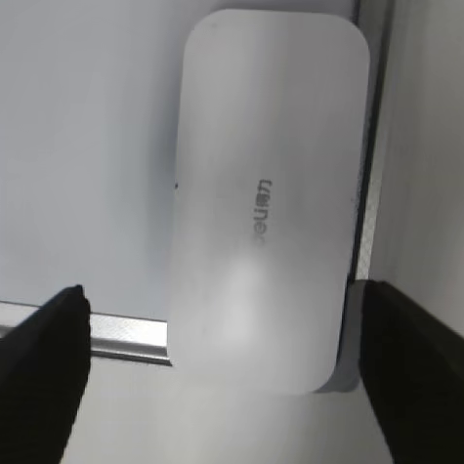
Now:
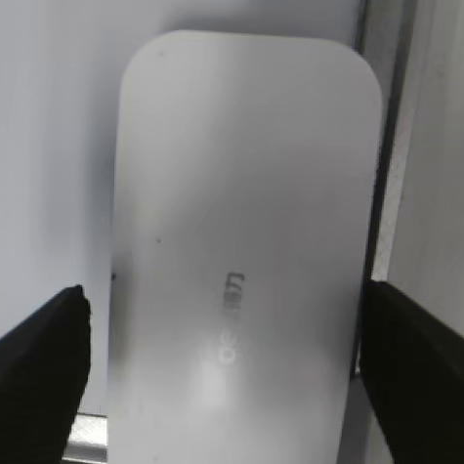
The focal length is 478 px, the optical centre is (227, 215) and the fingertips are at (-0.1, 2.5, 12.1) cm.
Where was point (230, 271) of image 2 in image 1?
[261, 179]
